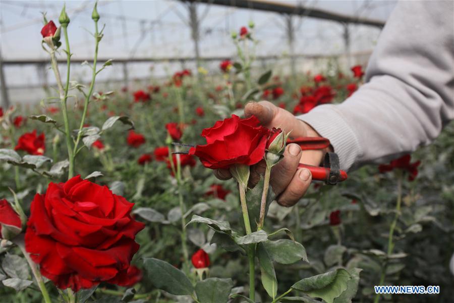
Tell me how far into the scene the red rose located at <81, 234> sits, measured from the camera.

41 cm

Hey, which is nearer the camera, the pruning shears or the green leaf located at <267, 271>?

the green leaf

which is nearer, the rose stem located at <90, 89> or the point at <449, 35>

the rose stem located at <90, 89>

